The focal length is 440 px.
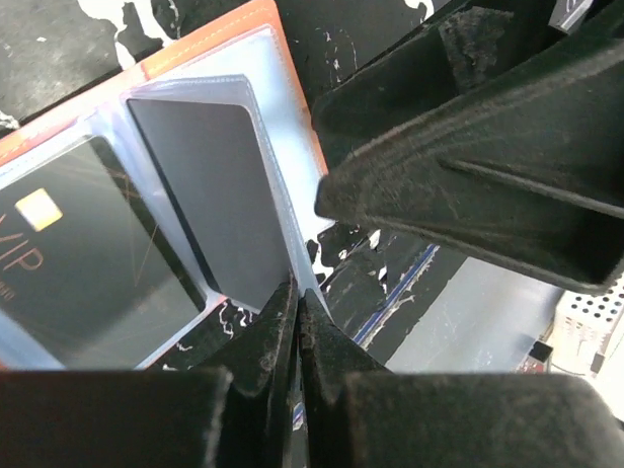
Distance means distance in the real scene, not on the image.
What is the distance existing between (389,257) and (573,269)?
0.184 m

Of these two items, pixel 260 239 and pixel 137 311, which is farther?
pixel 137 311

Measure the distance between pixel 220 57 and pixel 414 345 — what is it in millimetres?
295

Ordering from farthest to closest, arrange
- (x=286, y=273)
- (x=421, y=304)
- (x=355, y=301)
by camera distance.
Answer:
(x=421, y=304), (x=355, y=301), (x=286, y=273)

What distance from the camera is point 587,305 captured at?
67.3 centimetres

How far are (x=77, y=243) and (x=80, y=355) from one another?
1.74 inches

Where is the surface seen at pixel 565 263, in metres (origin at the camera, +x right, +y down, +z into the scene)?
(0.068, 0.008, 0.119)

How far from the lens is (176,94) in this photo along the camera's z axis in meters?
0.133

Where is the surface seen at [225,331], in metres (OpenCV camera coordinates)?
(-0.042, 0.048, 0.213)

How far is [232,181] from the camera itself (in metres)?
0.130

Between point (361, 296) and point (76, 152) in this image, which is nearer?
point (76, 152)

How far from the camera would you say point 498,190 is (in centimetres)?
11.6

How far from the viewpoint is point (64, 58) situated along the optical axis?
129 mm

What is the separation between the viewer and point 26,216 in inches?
5.13

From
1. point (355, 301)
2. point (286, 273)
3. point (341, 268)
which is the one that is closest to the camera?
point (286, 273)

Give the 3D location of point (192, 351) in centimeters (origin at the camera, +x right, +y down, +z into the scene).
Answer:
(-5.6, 5.5, 20.3)

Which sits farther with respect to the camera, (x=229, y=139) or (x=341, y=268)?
(x=341, y=268)

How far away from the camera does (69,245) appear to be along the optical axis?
14.2cm

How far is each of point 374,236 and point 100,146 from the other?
17.9 centimetres

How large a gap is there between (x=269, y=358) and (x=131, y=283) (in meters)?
0.099

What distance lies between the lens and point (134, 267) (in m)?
0.161

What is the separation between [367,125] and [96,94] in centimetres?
9.6

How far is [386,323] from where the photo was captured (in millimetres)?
324
